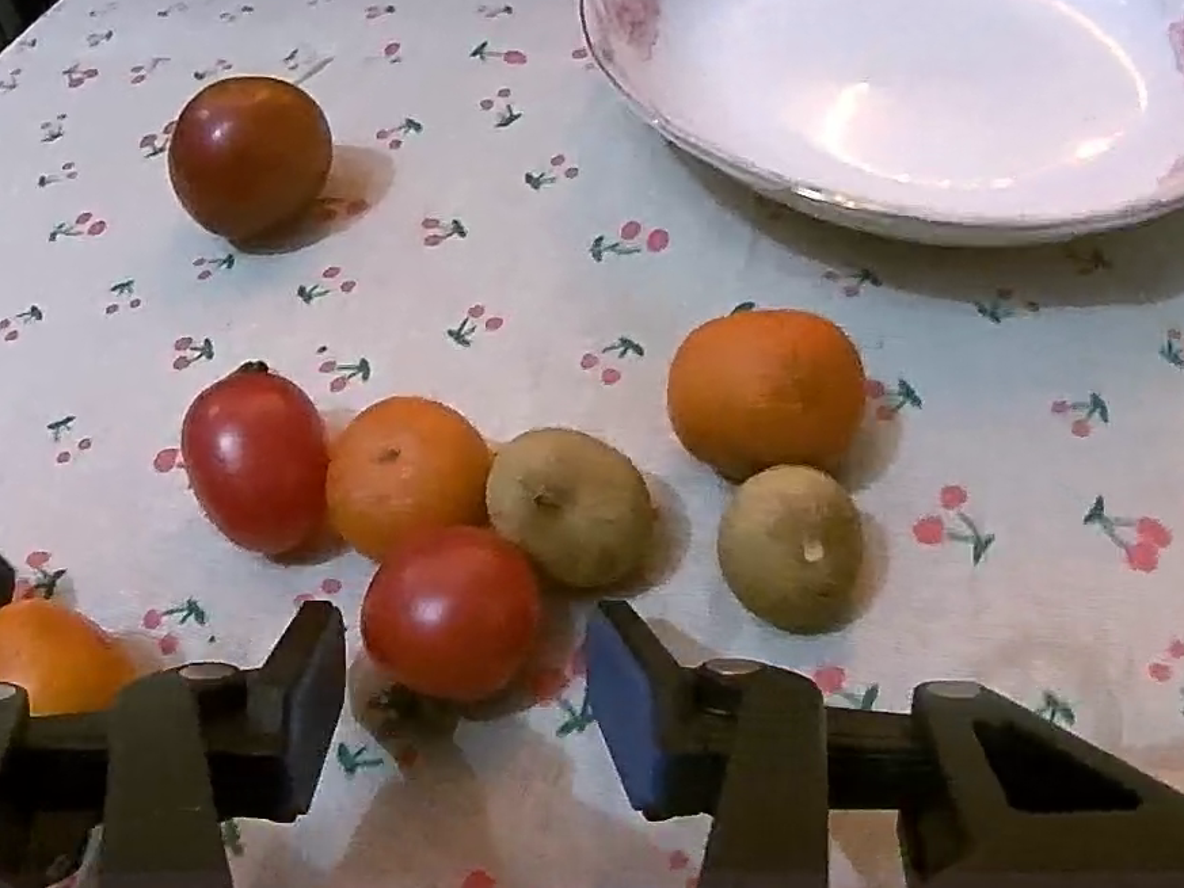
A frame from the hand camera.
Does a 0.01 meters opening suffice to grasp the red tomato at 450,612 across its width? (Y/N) N
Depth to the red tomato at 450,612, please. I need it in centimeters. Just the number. 15.6
